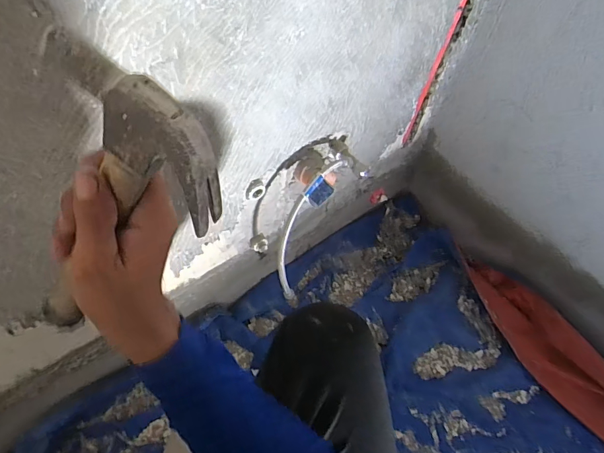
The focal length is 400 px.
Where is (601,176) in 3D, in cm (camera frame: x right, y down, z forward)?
(62.1, -10.4, 83.6)

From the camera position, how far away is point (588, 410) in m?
1.005

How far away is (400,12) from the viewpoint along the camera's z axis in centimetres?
67.3

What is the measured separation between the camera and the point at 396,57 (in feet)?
2.480

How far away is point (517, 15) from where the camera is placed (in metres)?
0.783

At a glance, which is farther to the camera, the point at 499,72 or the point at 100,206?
the point at 499,72

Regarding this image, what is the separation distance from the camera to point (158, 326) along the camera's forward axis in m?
0.303

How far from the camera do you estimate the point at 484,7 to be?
0.819m

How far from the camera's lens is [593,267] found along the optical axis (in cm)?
106.1

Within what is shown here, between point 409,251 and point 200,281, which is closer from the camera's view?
point 200,281

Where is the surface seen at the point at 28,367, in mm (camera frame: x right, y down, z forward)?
(-481, 248, 709)

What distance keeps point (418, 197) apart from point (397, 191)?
65 mm

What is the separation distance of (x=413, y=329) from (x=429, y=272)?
17.4 centimetres

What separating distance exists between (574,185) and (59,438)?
1.244m

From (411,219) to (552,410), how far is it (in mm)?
604

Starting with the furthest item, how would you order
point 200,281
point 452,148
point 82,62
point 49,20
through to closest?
point 452,148, point 200,281, point 49,20, point 82,62

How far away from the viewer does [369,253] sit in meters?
1.177

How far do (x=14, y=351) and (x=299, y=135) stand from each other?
61.6 cm

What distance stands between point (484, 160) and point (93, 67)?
39.75 inches

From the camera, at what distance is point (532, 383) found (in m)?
1.034

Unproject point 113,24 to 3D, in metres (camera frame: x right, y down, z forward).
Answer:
(-0.186, -0.201, 0.399)

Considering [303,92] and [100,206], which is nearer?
[100,206]

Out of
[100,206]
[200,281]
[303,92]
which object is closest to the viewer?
[100,206]
